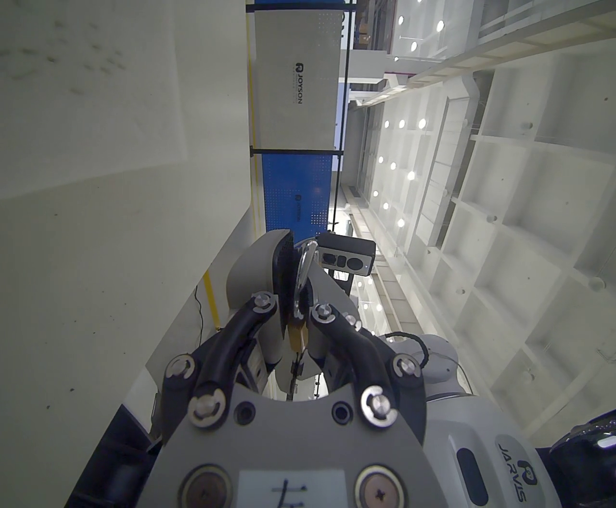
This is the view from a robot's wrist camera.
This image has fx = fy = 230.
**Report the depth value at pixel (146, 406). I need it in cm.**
69.5 centimeters or so.

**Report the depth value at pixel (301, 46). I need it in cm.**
214.3 centimeters or so.

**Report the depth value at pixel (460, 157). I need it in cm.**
516.5 centimeters or so.

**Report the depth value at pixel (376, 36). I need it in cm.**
547.9 centimeters or so.

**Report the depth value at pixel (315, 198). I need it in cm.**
297.3 centimeters or so.

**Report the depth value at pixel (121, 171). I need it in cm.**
19.3 centimeters or so.

